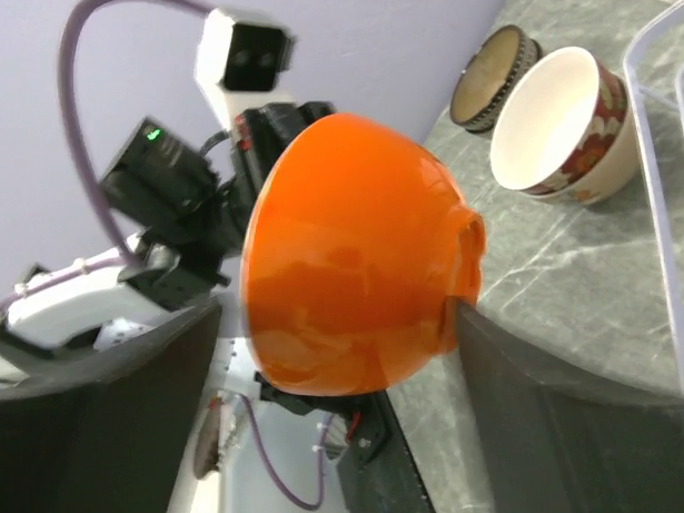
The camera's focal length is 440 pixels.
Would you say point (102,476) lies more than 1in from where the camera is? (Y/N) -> Y.
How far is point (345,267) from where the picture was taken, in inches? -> 5.1
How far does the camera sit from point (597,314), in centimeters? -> 33.9
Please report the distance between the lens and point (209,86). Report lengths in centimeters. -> 26.7
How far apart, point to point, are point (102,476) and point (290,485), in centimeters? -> 68.1
